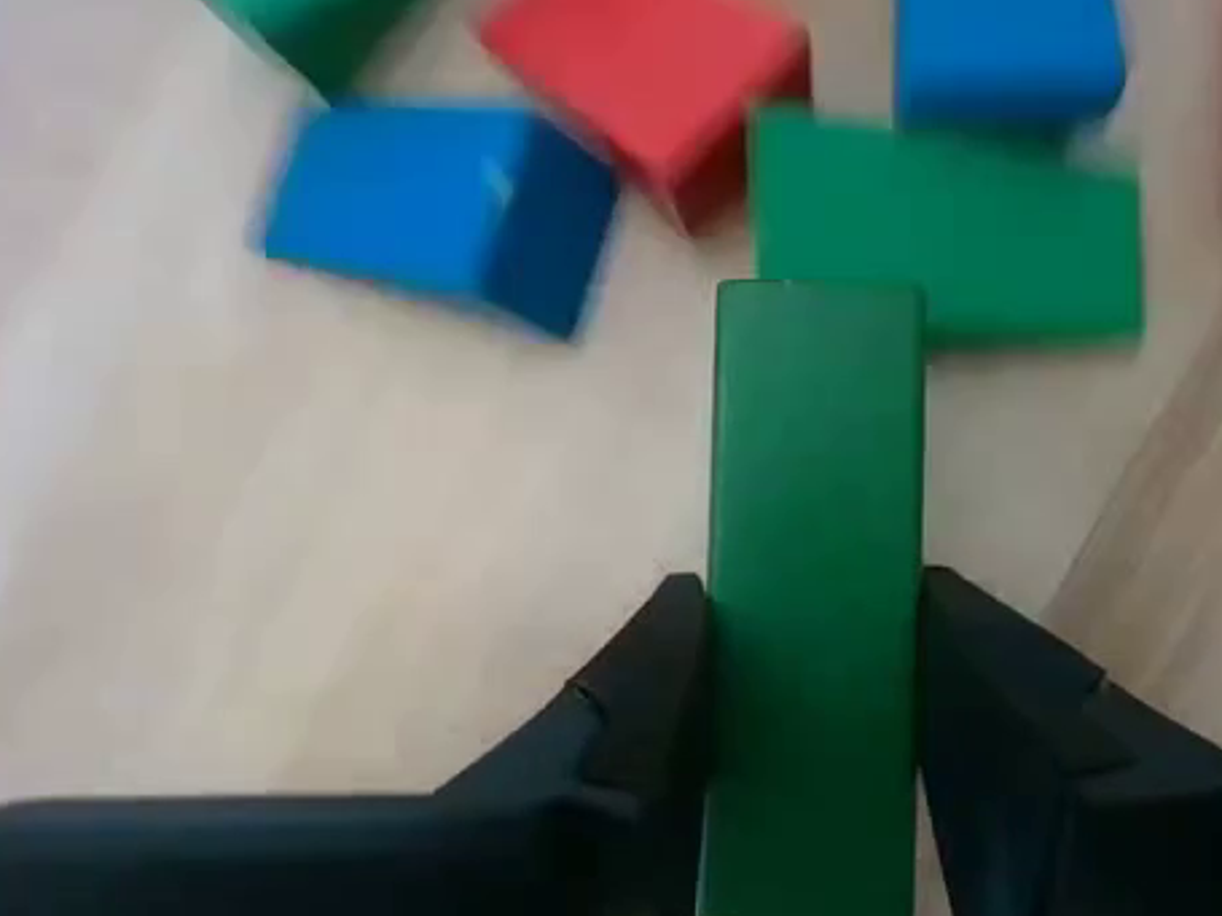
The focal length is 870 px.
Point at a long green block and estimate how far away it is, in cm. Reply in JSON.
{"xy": [817, 358], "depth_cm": 9.3}
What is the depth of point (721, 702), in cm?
8.9
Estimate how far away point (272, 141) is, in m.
0.152
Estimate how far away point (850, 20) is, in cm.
14.1
